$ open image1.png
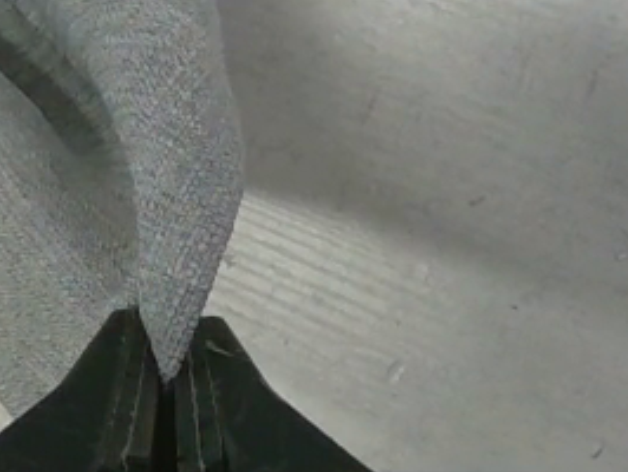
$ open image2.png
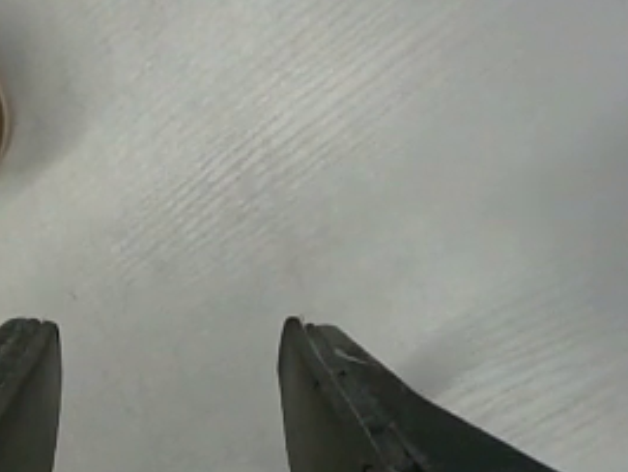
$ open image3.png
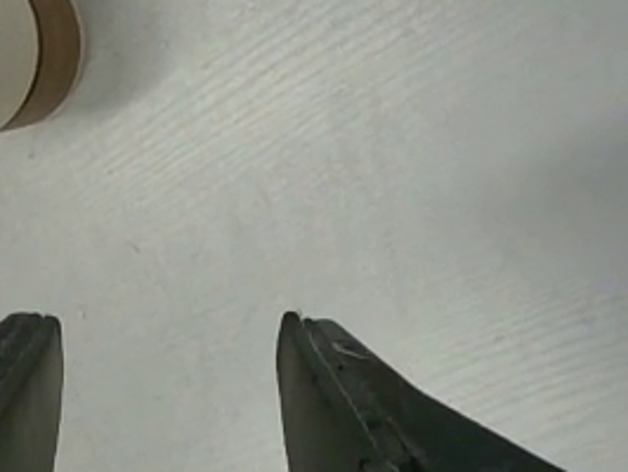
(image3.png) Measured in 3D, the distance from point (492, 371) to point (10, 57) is 20 centimeters.
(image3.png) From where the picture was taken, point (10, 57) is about 30 centimeters away.
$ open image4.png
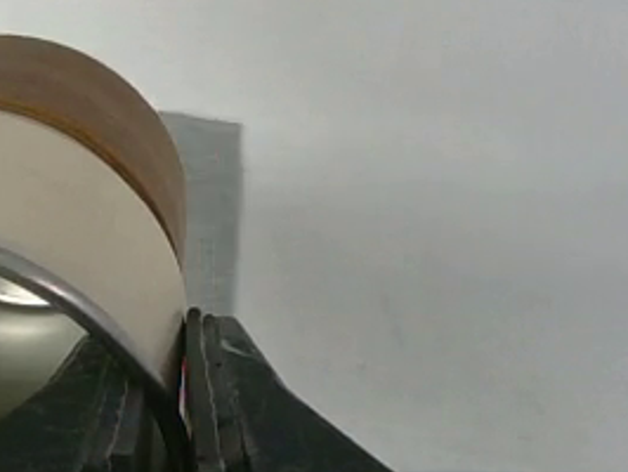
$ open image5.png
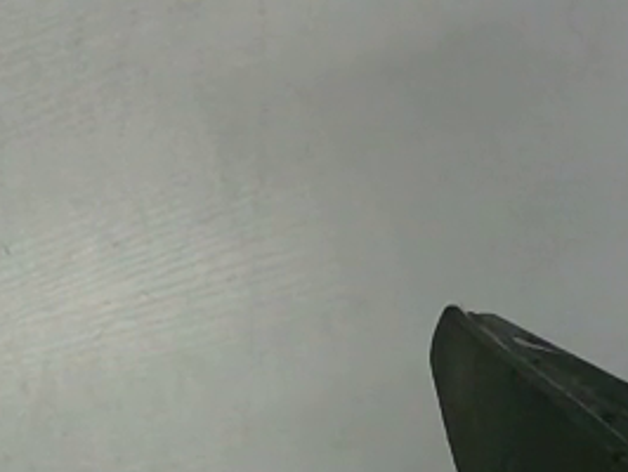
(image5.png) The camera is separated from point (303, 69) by 37 centimeters.
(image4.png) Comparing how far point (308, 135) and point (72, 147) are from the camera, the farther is point (308, 135).
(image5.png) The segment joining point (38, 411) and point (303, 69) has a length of 17 centimeters.
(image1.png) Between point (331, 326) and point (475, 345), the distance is 4 centimeters.
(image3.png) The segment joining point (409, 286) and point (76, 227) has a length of 13 centimeters.
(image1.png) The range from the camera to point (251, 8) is 24 centimeters.
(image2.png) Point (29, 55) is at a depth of 38 centimeters.
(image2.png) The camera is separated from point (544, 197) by 34 centimeters.
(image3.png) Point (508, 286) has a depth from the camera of 34 centimeters.
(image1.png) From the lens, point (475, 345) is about 25 centimeters away.
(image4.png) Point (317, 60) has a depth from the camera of 38 centimeters.
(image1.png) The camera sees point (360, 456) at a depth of 26 centimeters.
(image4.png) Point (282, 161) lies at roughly 38 centimeters from the camera.
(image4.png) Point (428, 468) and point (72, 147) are 28 centimeters apart.
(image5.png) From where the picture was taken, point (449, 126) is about 36 centimeters away.
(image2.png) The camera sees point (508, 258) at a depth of 35 centimeters.
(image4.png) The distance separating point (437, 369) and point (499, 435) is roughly 4 centimeters.
